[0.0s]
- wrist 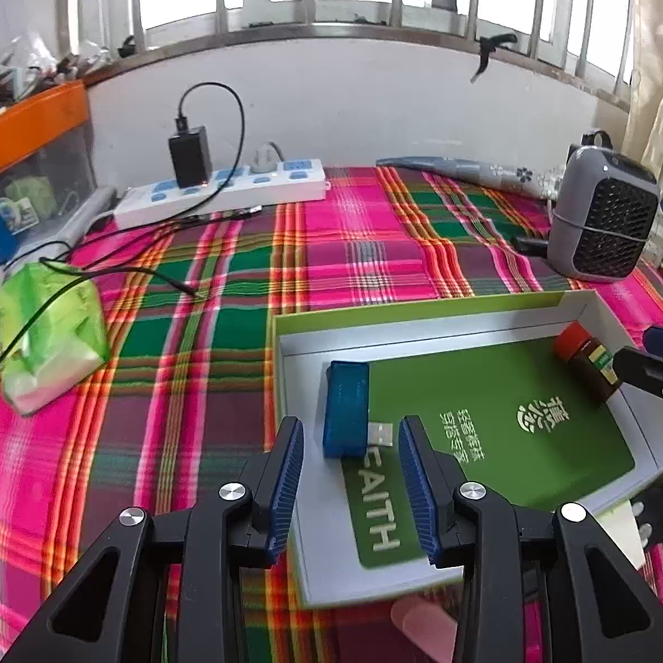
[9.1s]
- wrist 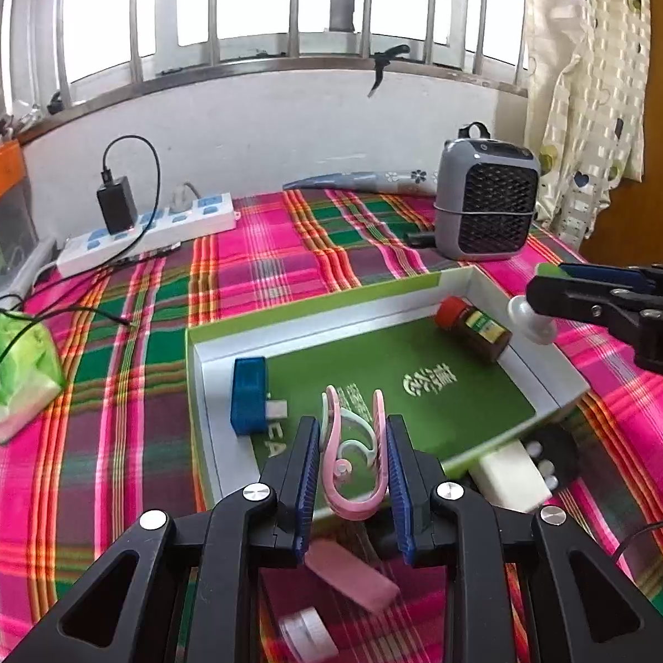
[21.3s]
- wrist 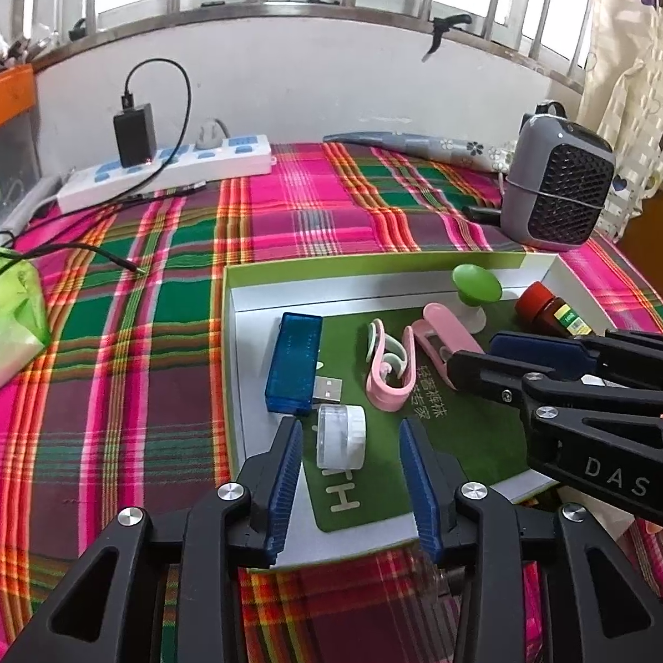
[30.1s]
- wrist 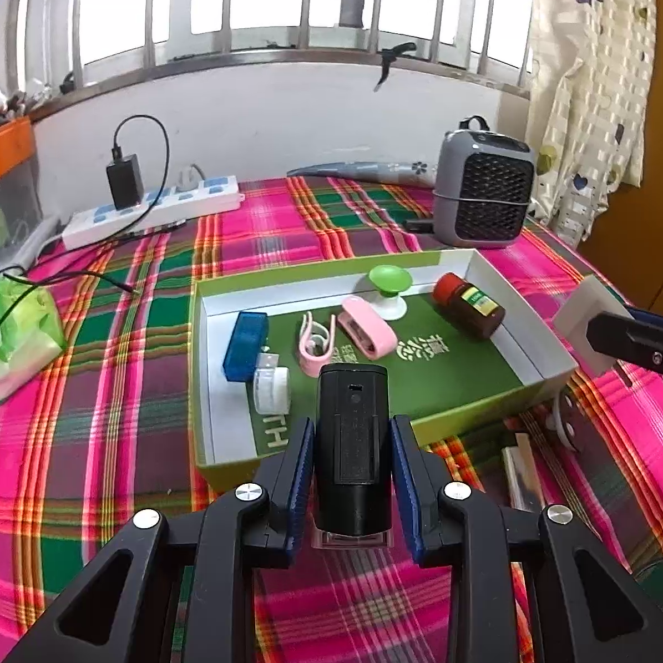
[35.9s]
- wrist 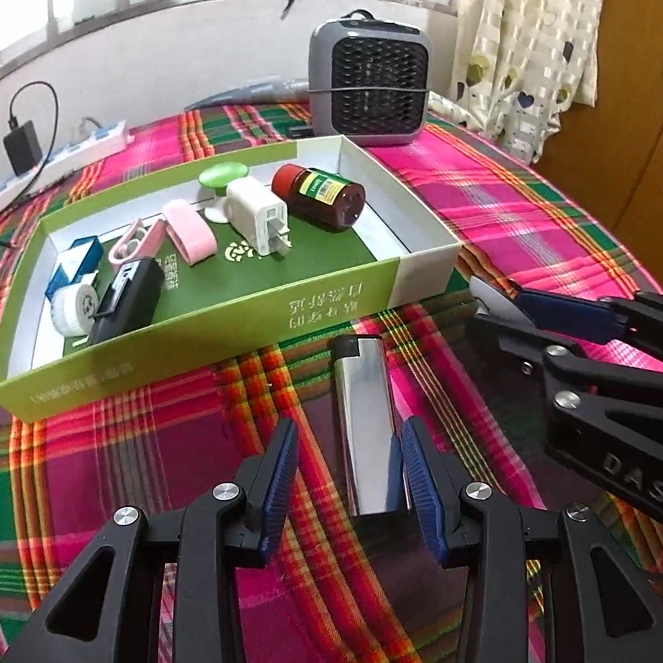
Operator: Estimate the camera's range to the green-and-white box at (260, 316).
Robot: 134 mm
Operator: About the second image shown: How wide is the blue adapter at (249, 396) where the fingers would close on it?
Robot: 23 mm
